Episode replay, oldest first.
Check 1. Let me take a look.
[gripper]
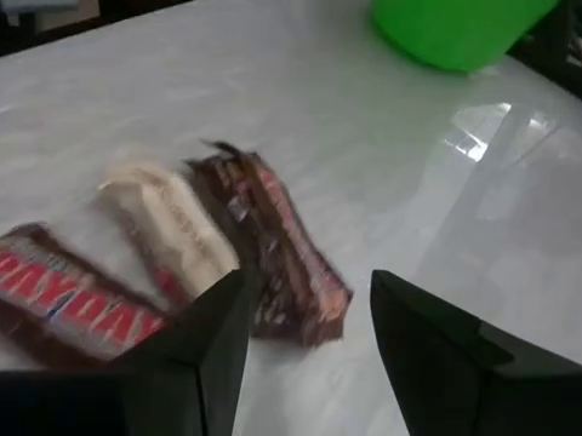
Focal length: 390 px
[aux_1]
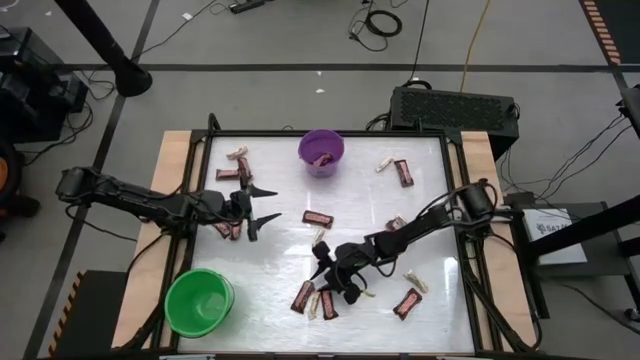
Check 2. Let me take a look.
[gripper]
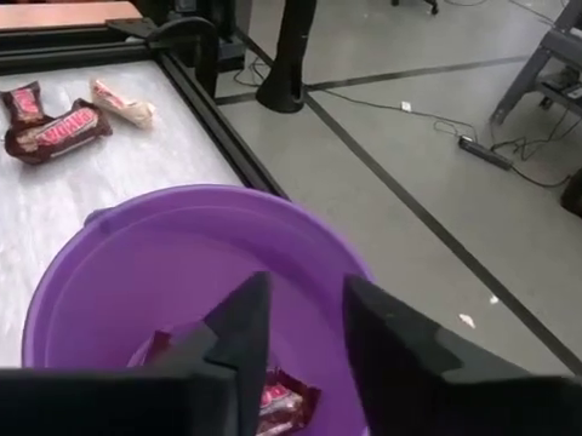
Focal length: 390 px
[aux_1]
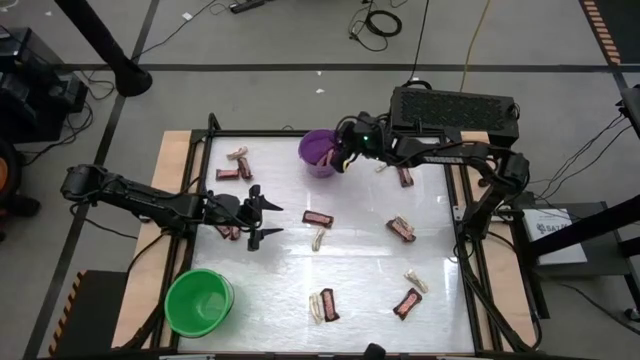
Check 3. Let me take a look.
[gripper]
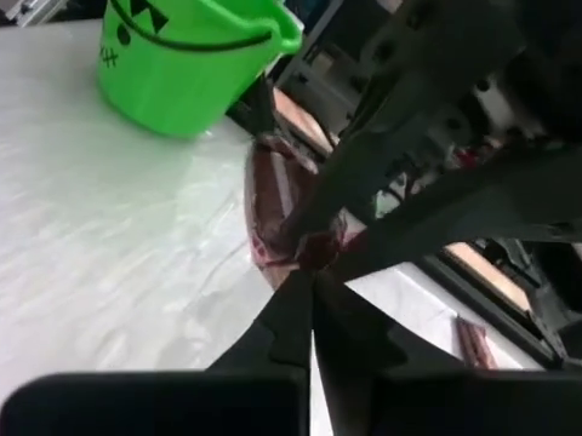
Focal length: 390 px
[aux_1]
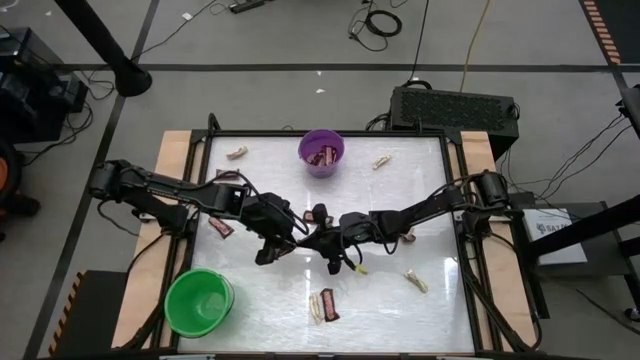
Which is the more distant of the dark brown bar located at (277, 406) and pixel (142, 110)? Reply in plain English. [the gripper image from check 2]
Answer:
I'd go with pixel (142, 110).
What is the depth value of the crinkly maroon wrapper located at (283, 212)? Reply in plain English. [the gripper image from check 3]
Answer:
Roughly 0.125 metres.
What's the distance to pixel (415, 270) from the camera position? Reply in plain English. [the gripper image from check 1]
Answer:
Maybe 0.188 metres.
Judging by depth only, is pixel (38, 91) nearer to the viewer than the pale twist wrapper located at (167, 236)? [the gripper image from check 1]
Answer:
No
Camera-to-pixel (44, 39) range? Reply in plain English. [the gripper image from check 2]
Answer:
The camera is 0.457 metres from pixel (44, 39).
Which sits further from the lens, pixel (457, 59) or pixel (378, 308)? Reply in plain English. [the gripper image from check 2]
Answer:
The farther one is pixel (457, 59).
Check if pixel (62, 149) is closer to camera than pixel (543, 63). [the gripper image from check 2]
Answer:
Yes
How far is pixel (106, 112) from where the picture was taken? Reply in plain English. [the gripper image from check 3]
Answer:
I'd say 0.330 metres.
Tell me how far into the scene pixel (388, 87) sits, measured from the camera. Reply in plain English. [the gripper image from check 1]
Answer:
0.281 metres or so.
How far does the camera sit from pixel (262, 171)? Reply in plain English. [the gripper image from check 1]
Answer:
It's about 0.159 metres away.
